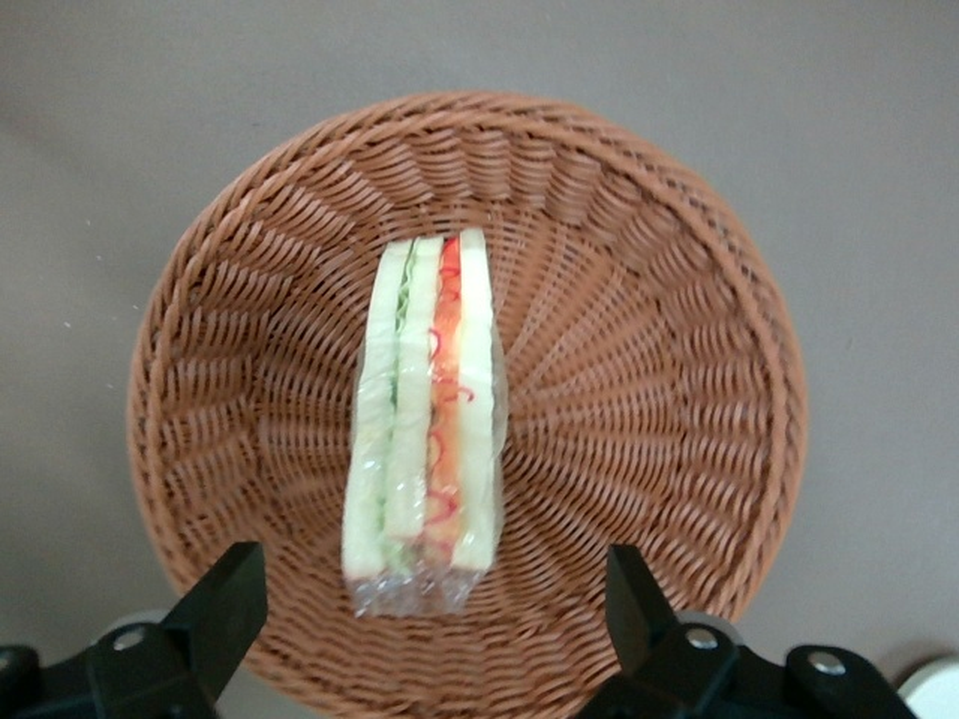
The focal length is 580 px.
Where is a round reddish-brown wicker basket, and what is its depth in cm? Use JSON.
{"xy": [645, 300], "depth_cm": 28.6}
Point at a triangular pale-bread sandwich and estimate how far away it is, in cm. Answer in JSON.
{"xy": [421, 420], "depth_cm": 20.0}
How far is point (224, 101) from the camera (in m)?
0.279
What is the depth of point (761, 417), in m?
0.254
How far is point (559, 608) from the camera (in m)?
0.304
